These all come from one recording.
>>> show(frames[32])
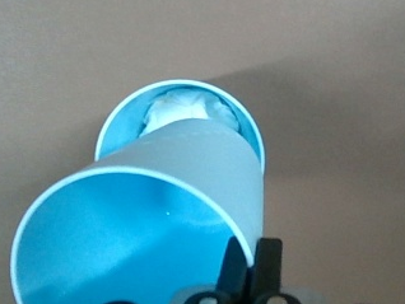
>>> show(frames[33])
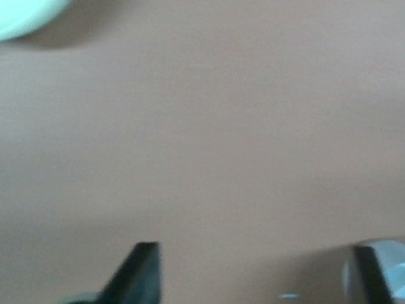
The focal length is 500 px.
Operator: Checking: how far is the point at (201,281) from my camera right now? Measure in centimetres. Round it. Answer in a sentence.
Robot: It's about 40 cm away.
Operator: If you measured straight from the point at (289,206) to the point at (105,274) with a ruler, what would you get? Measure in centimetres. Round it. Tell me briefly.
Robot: Estimated: 15 cm.
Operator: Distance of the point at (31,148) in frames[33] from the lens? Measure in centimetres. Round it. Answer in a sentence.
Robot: It's 39 cm away.
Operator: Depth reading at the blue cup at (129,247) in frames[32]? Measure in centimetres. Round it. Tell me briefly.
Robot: Approximately 20 cm.
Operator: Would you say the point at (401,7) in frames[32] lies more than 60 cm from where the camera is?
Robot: no
